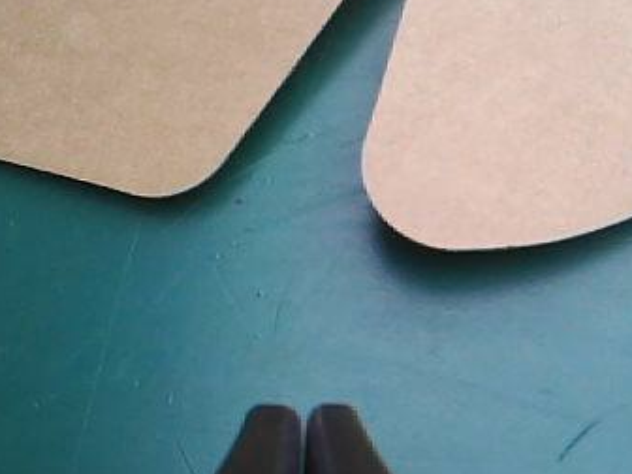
| the surface at x=356, y=292 to the box located at x=593, y=29 straight line | 3.2 inches. |
| nearer of the surface at x=207, y=70 and the surface at x=283, y=473 | The surface at x=283, y=473. |
| the box located at x=593, y=29 depth from viewpoint | 8.6 inches. |
| camera range to the surface at x=356, y=292 | 8.4 inches. |
| camera range to the surface at x=61, y=140 | 9.3 inches. |
| the surface at x=439, y=149 distance to camera | 8.4 inches. |
| the surface at x=32, y=42 depth estimate | 9.7 inches. |
| distance camera to the surface at x=68, y=371 | 8.5 inches. |
